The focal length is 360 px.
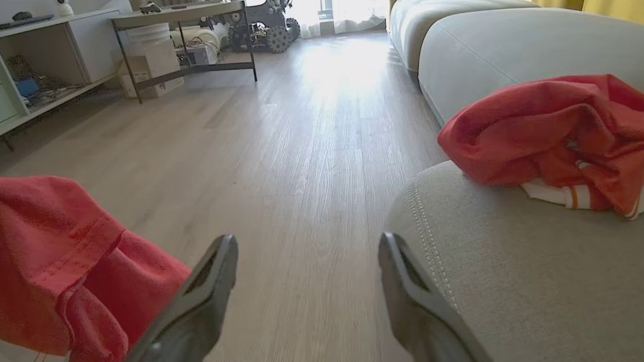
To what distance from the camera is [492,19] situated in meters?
1.165

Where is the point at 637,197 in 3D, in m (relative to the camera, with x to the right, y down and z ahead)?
(0.237, 0.012, 0.276)

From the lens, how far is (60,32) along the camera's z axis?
6.038ft

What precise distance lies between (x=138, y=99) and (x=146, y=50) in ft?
0.967

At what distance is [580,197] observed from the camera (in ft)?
0.986

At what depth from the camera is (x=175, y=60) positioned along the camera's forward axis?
7.821 ft

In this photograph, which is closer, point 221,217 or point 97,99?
point 221,217

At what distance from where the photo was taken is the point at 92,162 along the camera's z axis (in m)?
1.469

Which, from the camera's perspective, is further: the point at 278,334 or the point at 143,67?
the point at 143,67

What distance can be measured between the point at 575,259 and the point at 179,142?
1.546 metres

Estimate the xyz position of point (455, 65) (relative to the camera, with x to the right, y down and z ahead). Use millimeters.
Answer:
(388, -335, 1073)

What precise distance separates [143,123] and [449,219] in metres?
1.854

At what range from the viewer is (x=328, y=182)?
1.135 meters

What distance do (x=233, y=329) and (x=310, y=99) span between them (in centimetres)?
141.5

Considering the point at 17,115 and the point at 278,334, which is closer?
the point at 278,334

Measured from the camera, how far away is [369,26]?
3703mm

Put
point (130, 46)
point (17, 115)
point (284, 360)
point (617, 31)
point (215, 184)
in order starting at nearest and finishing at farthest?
point (284, 360), point (617, 31), point (215, 184), point (17, 115), point (130, 46)

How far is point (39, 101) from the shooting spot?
1735mm

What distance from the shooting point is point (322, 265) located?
81.4 centimetres

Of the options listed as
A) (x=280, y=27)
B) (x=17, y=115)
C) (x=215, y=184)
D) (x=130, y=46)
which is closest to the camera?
(x=215, y=184)

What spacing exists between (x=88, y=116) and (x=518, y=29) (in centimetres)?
220.6

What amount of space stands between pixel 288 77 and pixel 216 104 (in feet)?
1.878

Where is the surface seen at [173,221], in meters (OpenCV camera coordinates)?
(-0.433, 0.120, 1.024)
